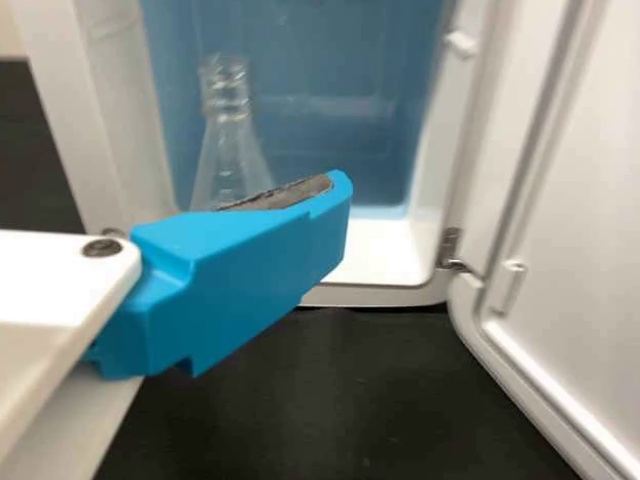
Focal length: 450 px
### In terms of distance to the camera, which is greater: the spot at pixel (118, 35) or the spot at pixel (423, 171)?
the spot at pixel (423, 171)

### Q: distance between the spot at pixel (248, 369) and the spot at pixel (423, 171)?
approx. 19.5 cm

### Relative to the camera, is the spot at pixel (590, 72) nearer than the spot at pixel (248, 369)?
yep

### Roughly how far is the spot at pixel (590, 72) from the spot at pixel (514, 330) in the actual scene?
approx. 14.5 cm

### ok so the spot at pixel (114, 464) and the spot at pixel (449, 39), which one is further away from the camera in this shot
the spot at pixel (449, 39)

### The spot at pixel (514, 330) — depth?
approx. 26.8 cm

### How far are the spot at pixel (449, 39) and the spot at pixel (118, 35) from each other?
approx. 20.6 cm

